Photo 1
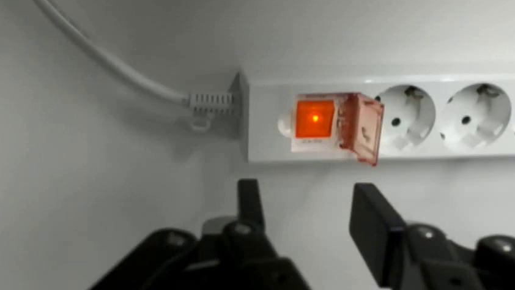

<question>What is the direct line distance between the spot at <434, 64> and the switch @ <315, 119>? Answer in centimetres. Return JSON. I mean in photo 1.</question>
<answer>{"estimate_cm": 9.3}</answer>
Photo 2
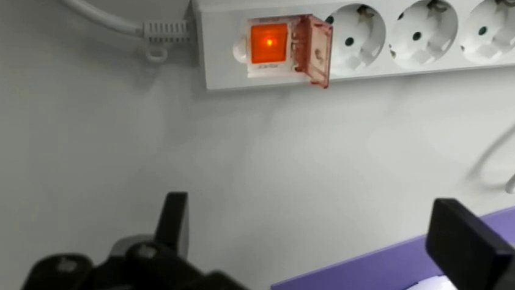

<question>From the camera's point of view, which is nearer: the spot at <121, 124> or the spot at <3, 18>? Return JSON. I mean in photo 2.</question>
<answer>{"estimate": "spot at <3, 18>"}</answer>
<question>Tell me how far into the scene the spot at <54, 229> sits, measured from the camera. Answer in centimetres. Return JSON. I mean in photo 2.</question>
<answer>{"estimate_cm": 33.7}</answer>
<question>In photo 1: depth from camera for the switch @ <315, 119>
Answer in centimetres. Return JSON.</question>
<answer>{"estimate_cm": 26.0}</answer>
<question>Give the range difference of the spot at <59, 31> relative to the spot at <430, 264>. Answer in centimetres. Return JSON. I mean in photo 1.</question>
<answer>{"estimate_cm": 15.2}</answer>
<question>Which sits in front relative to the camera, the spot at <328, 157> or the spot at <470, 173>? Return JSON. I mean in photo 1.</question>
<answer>{"estimate": "spot at <328, 157>"}</answer>
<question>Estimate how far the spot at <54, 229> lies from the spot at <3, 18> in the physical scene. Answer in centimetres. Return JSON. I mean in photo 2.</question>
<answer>{"estimate_cm": 16.1}</answer>
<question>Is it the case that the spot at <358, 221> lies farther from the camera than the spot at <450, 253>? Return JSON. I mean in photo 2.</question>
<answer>{"estimate": true}</answer>
